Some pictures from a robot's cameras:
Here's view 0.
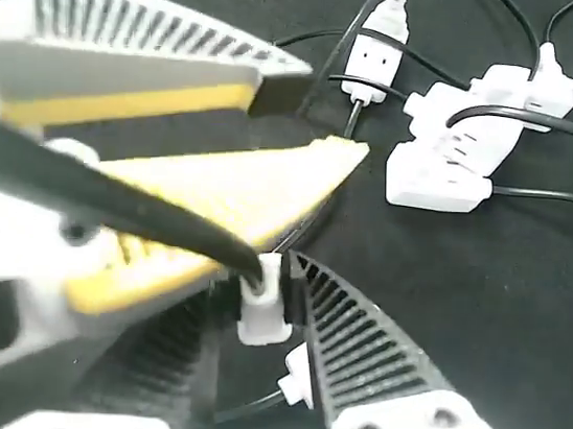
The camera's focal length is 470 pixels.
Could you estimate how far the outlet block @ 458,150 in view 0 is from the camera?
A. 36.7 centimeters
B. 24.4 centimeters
B. 24.4 centimeters
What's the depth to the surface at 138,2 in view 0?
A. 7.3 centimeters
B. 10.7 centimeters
B. 10.7 centimeters
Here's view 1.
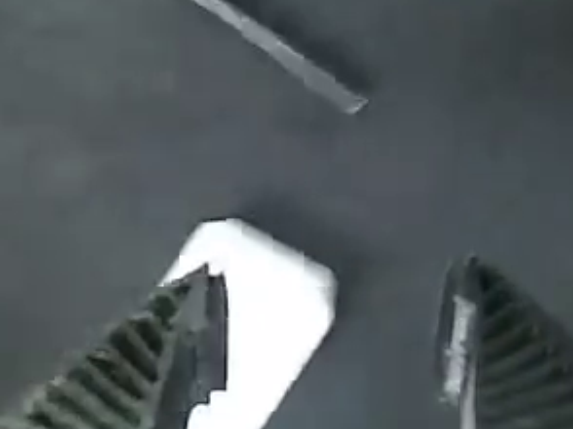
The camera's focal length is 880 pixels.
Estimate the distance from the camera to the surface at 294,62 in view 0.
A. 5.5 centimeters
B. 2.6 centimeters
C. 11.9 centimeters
C. 11.9 centimeters
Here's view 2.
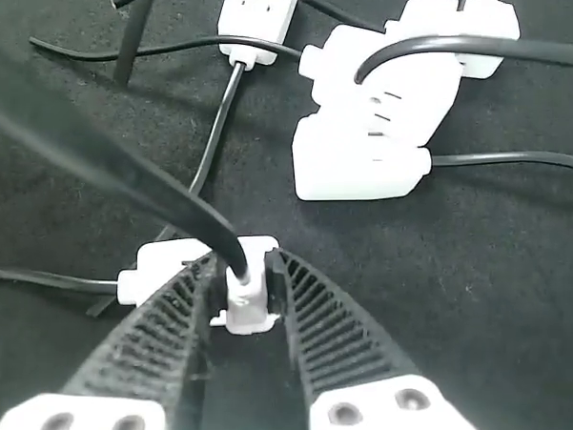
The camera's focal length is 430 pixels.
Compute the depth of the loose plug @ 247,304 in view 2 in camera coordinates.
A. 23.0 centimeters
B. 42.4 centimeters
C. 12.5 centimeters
C. 12.5 centimeters
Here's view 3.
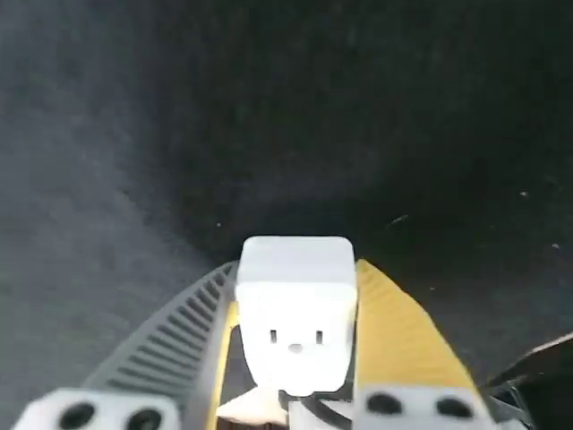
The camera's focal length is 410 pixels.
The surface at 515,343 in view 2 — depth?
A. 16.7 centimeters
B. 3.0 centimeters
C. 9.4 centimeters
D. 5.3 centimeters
A. 16.7 centimeters
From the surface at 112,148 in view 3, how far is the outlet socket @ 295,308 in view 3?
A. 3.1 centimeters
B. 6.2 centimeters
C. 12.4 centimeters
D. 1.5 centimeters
B. 6.2 centimeters
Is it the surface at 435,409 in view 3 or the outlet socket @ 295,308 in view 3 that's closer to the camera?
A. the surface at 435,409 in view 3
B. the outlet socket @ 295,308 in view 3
A. the surface at 435,409 in view 3
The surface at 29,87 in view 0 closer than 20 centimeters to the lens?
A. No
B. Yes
B. Yes
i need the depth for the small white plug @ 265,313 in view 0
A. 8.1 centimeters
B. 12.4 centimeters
B. 12.4 centimeters
